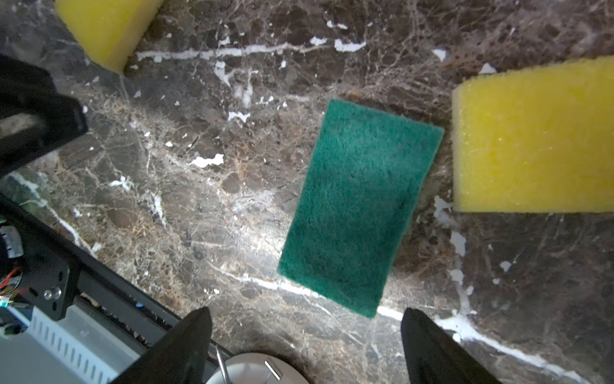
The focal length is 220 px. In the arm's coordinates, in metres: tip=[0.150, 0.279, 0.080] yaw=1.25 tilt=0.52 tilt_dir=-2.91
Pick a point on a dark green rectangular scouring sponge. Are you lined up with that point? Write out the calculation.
Dark green rectangular scouring sponge: pixel (359, 205)
Spot straight below the gripper: (324, 276)
Gap right in the image ≈ 0.023 m
Gap up in the image ≈ 0.045 m
Image right, in the arm's axes = (cos(yaw), sin(yaw)) = (cos(1.25), sin(1.25)) = (0.315, 0.949)
Image up, in the arm's axes = (-sin(yaw), cos(yaw)) = (-0.949, 0.315)
Move = gap right × image right + gap up × image up = 0.023 × (0.315, 0.949) + 0.045 × (-0.949, 0.315) = (-0.035, 0.036) m
New position = tip + move = (0.150, 0.279) + (-0.035, 0.036) = (0.115, 0.315) m
Length of the move = √((-0.035)² + 0.036²) = 0.050 m
Lined up (within 0.02 m)? 0.050 ≥ 0.02, so no
